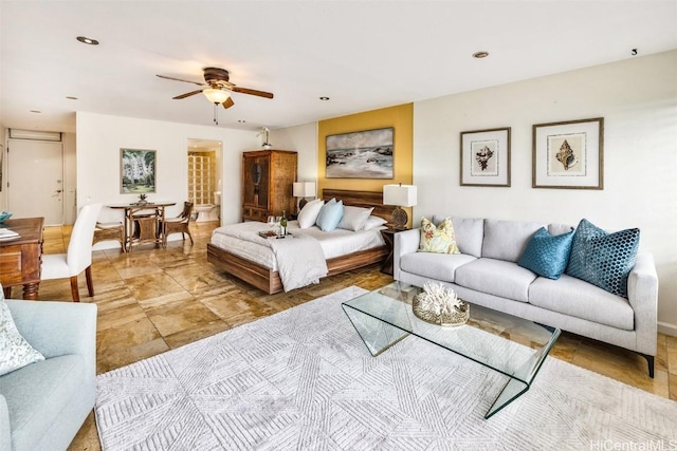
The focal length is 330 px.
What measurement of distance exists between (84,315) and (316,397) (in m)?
1.34

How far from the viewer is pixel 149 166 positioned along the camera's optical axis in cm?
659

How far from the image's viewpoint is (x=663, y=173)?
9.70 ft

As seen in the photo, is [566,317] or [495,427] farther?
[566,317]

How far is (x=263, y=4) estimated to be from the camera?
2.21m

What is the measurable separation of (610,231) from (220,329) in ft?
12.4

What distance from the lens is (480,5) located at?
220 centimetres

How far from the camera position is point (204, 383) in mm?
2135

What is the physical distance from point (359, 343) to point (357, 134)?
385cm

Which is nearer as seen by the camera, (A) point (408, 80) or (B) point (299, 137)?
(A) point (408, 80)

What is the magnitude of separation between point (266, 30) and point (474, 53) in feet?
6.02

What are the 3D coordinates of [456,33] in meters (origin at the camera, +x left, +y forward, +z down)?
(-0.92, 2.60, -1.50)

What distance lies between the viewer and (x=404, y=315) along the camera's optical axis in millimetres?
2477

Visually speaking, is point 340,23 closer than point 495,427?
No

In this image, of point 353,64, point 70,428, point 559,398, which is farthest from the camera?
point 353,64

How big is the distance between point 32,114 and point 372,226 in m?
6.46

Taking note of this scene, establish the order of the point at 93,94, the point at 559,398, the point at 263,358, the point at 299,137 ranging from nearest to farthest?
the point at 559,398, the point at 263,358, the point at 93,94, the point at 299,137

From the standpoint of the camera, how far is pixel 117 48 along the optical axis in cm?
291

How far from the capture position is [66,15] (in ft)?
7.80

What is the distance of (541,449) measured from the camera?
164cm

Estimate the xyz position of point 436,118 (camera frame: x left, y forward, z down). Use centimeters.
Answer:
(-134, 457, -146)

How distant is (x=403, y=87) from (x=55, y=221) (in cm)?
975

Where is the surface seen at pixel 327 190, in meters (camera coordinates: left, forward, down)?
(0.21, 6.22, -0.65)
